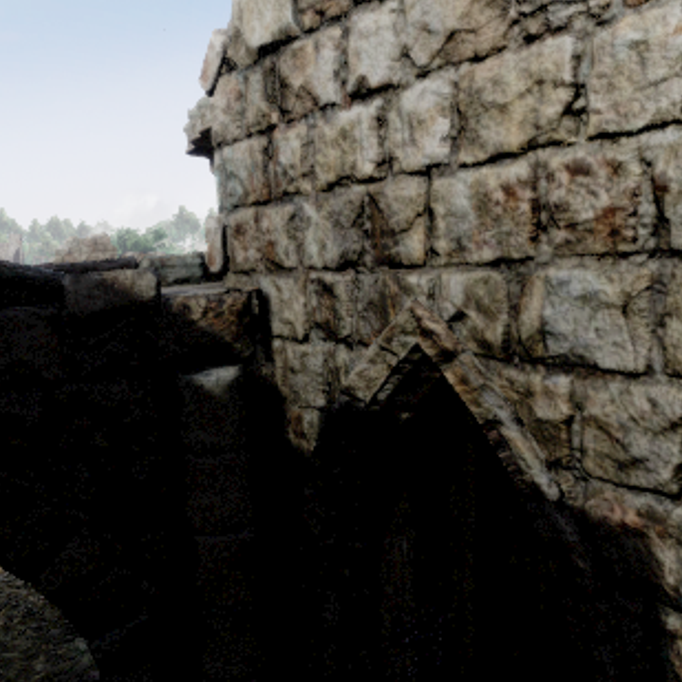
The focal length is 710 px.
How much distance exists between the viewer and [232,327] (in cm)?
442

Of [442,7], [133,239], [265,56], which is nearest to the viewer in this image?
[442,7]

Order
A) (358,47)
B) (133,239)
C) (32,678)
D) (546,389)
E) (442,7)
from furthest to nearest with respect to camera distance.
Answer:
(133,239) → (32,678) → (358,47) → (442,7) → (546,389)

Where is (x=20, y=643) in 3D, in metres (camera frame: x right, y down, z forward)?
(-4.63, 4.39, 9.33)

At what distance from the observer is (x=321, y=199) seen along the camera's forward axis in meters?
4.00

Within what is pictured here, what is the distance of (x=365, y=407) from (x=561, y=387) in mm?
1161

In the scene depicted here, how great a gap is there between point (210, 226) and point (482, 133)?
2245mm

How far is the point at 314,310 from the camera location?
4.16 meters

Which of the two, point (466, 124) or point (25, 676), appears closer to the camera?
point (466, 124)

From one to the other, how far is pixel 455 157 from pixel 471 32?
0.49m

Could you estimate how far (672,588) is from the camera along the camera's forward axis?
2715 mm

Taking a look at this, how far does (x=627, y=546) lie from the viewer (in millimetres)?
2827

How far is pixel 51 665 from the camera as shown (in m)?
8.69

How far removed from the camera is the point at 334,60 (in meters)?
3.80

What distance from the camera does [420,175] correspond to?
3428 mm

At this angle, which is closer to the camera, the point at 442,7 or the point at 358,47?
the point at 442,7

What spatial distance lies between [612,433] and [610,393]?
150mm

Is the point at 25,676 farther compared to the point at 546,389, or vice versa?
the point at 25,676

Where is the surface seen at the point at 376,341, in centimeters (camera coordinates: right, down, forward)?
(15, 1, 367)

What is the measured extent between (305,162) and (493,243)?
1374 millimetres

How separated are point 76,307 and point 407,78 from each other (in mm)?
2208

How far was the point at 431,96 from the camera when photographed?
3331 millimetres

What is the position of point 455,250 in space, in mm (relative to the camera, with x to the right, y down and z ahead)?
(480, -391, 3314)
